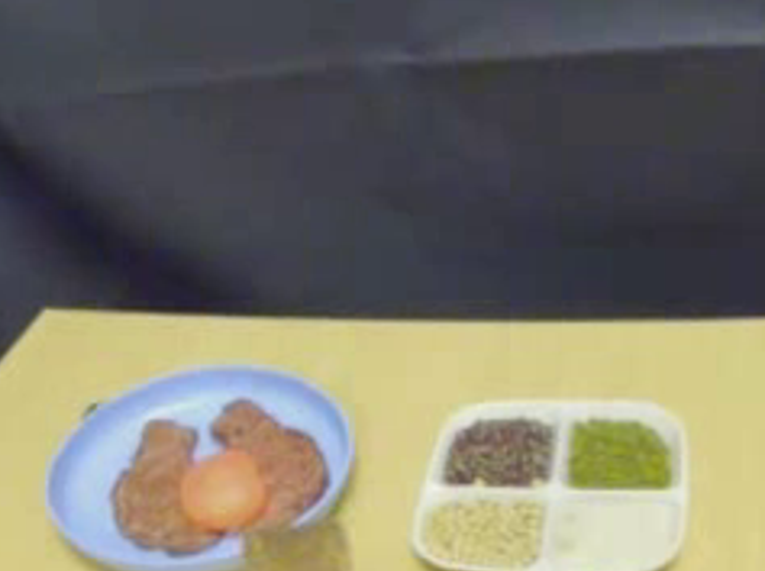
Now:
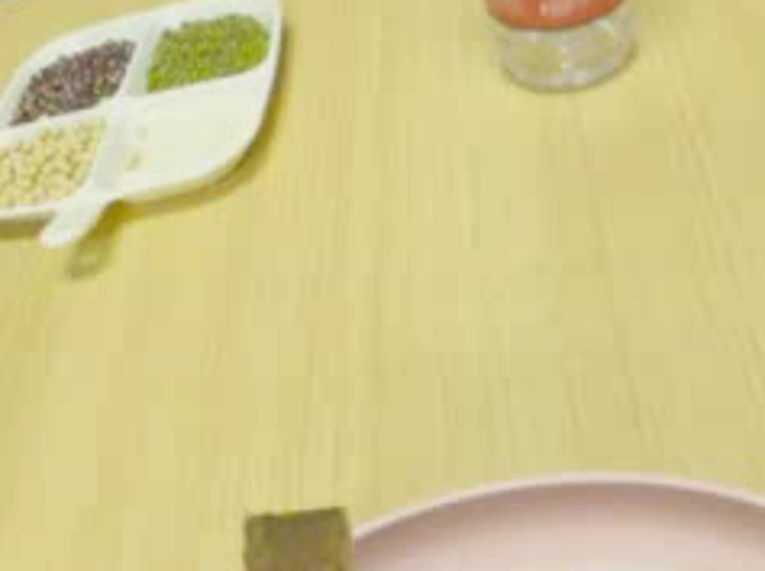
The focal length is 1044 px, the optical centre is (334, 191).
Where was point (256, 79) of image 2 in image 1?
[674, 497]
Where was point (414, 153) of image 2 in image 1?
out of view
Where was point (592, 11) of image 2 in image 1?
out of view
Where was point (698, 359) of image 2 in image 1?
out of view
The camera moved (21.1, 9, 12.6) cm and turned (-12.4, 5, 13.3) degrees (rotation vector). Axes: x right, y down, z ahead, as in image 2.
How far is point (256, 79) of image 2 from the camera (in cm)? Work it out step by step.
Same point in image 1: (674, 497)
Lens distortion: too large to triangulate
Estimated depth ~ 47.8 cm
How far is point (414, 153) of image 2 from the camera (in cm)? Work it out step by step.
Same point in image 1: out of view, so can't triangulate
Estimated depth ~ 43.2 cm
